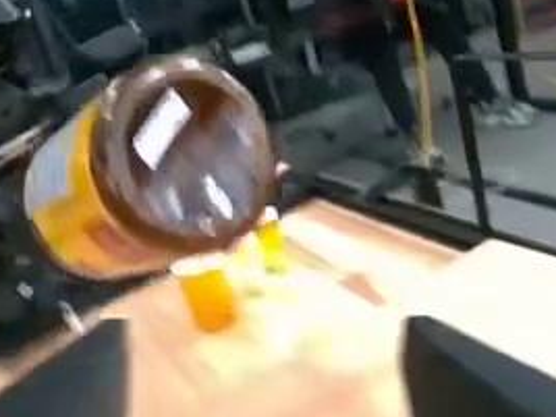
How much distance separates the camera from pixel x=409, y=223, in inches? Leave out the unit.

25.4

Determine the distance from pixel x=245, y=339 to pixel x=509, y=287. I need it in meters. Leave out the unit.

0.216

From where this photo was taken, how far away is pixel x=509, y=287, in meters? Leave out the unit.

0.438

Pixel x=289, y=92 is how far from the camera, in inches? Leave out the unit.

139.7

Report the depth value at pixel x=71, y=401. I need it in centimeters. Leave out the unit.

7.2

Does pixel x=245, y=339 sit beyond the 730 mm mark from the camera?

No

